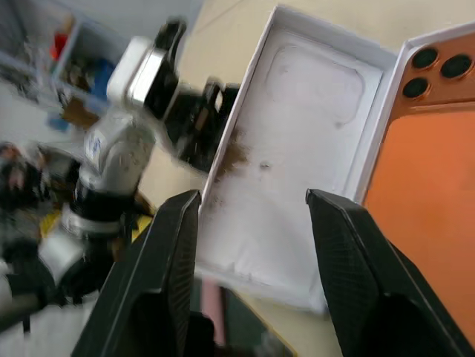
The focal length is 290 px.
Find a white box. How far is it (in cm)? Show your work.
Position in the image: (310, 111)
Edge pixels: (232, 286), (363, 38)
Size in pixels = √((363 - 232)² + (286 - 38)²) = 280 px
Actual size ≈ 18.4 cm
Depth = focal length × actual size / size in pixels = 290 × 18.4 / 280 = 19.1 cm
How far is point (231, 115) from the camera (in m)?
0.187
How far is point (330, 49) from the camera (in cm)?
20.9
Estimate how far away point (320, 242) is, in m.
0.089
